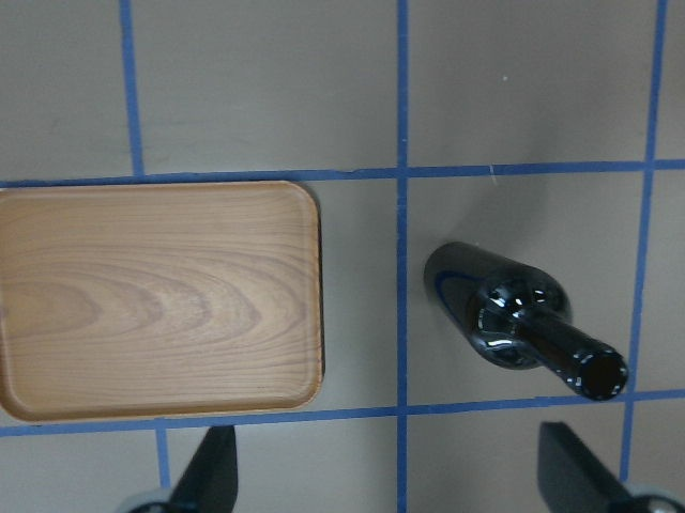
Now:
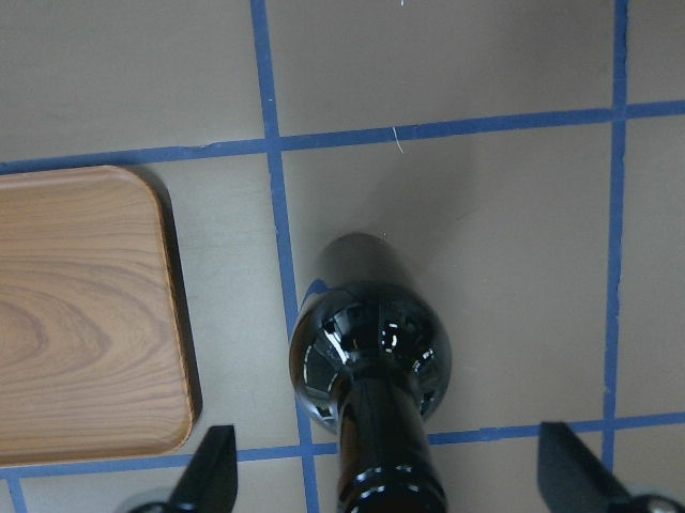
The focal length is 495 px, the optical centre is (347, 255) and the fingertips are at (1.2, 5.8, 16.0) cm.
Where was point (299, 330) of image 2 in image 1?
[472, 300]
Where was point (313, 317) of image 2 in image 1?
[479, 292]
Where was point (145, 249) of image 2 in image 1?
[298, 245]
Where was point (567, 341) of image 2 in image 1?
[603, 330]
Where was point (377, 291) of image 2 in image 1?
[522, 270]
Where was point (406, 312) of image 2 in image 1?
[544, 282]
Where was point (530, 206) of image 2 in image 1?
[583, 228]
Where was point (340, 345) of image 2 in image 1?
[506, 305]
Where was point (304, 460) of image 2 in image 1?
[399, 418]
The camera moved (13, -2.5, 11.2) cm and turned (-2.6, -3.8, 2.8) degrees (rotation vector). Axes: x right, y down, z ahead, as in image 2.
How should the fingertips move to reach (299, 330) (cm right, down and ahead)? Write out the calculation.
Same point in image 1: (472, 300)
Lens distortion: small
Without the rotation = (472, 300) rotated by (2.6, 3.8, -2.8) degrees = (509, 271)
Parallax in x = 509 - 299 = 210 px
Pixels from centre = 509 - 347 = 162 px
Depth = (focal length × move right - pixels from centre × move ahead) / parallax = (495 × 13 - 162 × 11.2) / 210 = (6435 - 1814.4) / 210 = 4620.6 / 210 = 22.0 cm
Right of the camera = (x - centre x) × depth / focal length = (299 - 347) × 22.0 / 495 = -2.1 cm
Down from the camera = (y - centre y) × depth / focal length = (330 - 255) × 22.0 / 495 = 3.3 cm
From the fingertips = (right, down, depth) - fingertips = (-2.1, 3.3, 22.0) - (1.2, 5.8, 16.0) = (-3.3, -2.5, 6.0) cm
Is that point where the fingertips would close? no
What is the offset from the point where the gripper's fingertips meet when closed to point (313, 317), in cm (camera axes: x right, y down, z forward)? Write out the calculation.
Same point in image 1: (479, 292)
Lens distortion: small
Without the rotation = (479, 292) rotated by (2.6, 3.8, -2.8) degrees = (516, 263)
Parallax in x = 516 - 313 = 203 px
Pixels from centre = 516 - 347 = 169 px
Depth = (focal length × move right - pixels from centre × move ahead) / parallax = (495 × 13 - 169 × 11.2) / 203 = (6435 - 1892.8) / 203 = 4542.2 / 203 = 22.4 cm
Right of the camera = (x - centre x) × depth / focal length = (313 - 347) × 22.4 / 495 = -1.5 cm
Down from the camera = (y - centre y) × depth / focal length = (317 - 255) × 22.4 / 495 = 2.8 cm
From the fingertips = (right, down, depth) - fingertips = (-1.5, 2.8, 22.4) - (1.2, 5.8, 16.0) = (-2.7, -3.0, 6.4) cm
Is that point where the fingertips would close? no
